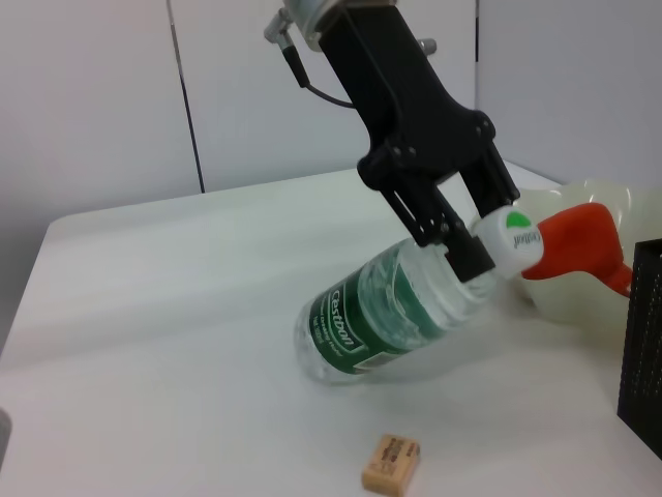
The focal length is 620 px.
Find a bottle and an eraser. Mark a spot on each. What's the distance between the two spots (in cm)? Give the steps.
Bottle: at (388, 316), depth ≈ 34.7 cm
Eraser: at (392, 462), depth ≈ 33.6 cm
Difference in the image plane ≈ 7.6 cm
Depth difference = 34.7 - 33.6 = 1.1 cm
Distance = √(difference in the image plane² + depth difference²) = √(7.6² + 1.1²) = 7.7 cm
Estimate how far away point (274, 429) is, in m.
0.39
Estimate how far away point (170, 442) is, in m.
0.38
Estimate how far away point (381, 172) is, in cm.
31.7
